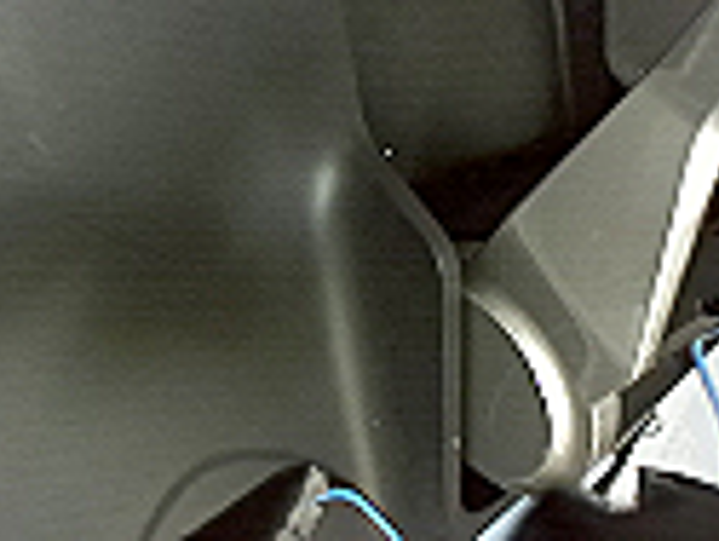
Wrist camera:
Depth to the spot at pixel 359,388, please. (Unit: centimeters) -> Along the camera's viewing axis, the spot at pixel 359,388 is 23.6 centimeters out.
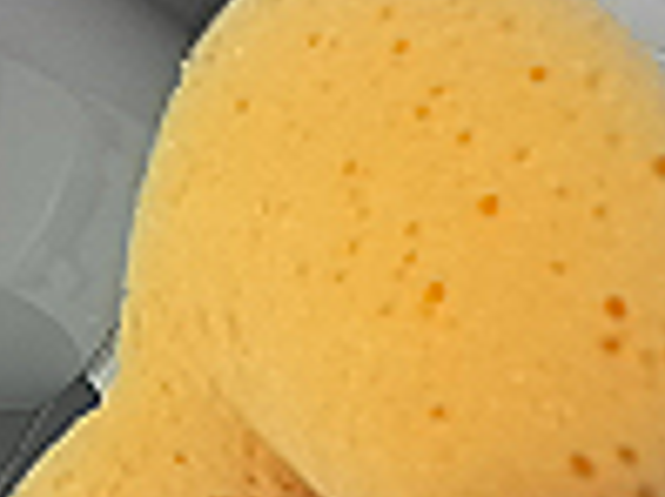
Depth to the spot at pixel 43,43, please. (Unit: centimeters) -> Along the camera's viewing axis, the spot at pixel 43,43 is 35.4 centimeters out.
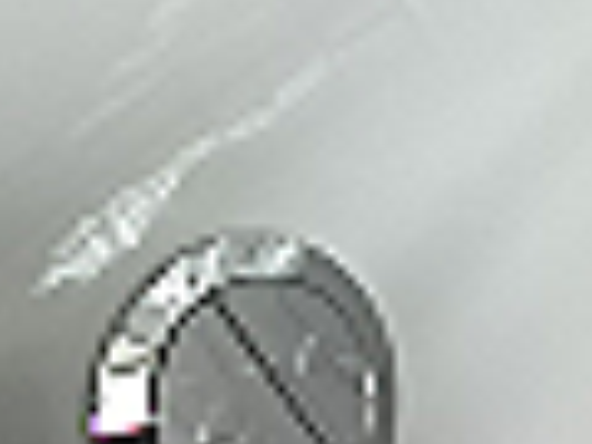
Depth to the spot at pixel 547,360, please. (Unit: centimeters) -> Along the camera's viewing axis, the spot at pixel 547,360 is 20.7 centimeters out.
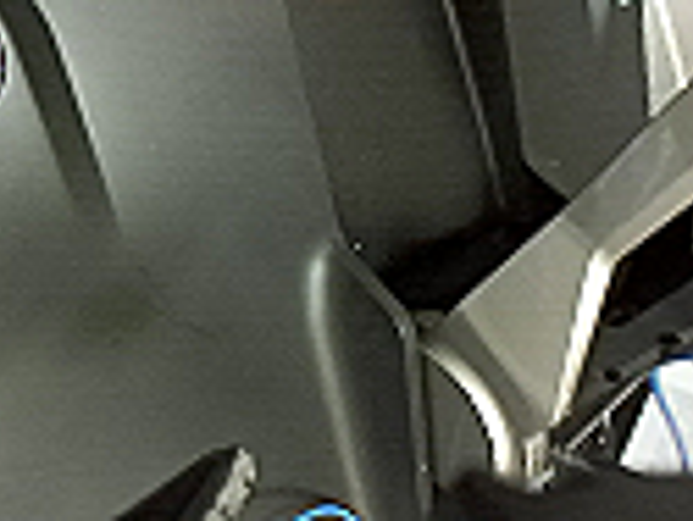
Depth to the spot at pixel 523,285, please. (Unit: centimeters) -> Along the camera's viewing axis, the spot at pixel 523,285 is 25.1 centimeters out.
